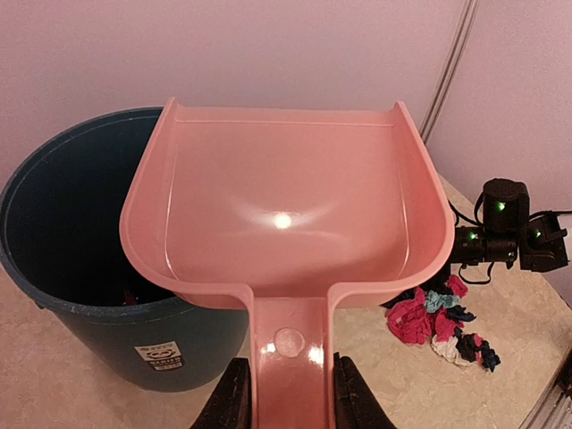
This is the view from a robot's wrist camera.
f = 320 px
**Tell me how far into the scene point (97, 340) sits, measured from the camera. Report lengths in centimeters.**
17.7

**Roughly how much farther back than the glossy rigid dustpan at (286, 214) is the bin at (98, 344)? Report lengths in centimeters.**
3.4

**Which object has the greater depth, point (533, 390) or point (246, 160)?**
point (533, 390)

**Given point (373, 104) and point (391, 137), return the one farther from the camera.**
point (373, 104)

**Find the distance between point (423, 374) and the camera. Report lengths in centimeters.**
41.1

